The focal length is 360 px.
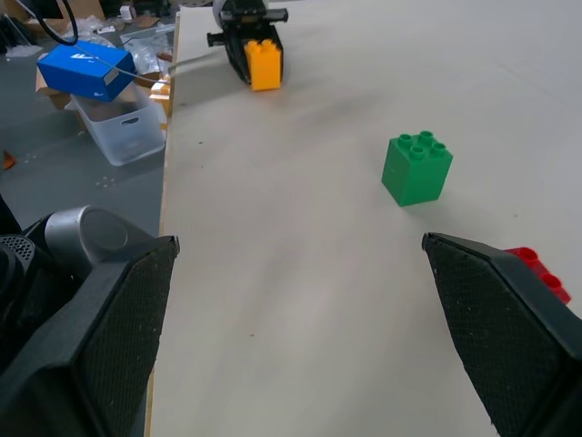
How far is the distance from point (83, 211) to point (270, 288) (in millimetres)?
281

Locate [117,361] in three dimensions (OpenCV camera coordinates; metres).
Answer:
(-0.030, 0.026, 0.065)

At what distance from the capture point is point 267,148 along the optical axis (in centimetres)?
30.3

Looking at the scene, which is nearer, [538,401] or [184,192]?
[538,401]

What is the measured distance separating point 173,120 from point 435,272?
0.304 meters

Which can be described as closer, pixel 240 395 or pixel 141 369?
pixel 141 369

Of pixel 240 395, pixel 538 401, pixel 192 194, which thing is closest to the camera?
pixel 538 401

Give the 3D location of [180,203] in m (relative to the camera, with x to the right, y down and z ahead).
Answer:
(-0.074, -0.010, 0.255)

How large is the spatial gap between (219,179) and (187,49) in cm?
28.9

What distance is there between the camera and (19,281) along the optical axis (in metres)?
0.297

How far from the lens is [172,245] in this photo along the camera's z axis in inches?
3.90

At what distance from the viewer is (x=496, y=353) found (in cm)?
7.1

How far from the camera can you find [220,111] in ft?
1.149

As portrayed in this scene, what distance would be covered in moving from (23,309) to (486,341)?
34.3cm

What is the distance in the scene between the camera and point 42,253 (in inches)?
13.00

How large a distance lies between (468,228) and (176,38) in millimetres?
465

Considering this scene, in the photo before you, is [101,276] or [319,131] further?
[319,131]

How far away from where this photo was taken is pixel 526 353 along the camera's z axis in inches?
2.48

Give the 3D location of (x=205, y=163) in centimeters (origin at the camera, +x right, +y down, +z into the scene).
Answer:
(-6.3, -4.4, 29.0)

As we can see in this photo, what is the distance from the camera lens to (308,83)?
15.45 inches

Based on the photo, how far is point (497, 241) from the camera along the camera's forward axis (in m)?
0.224

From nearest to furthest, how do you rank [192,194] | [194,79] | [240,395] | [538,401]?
[538,401] < [240,395] < [192,194] < [194,79]

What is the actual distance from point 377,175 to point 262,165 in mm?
90
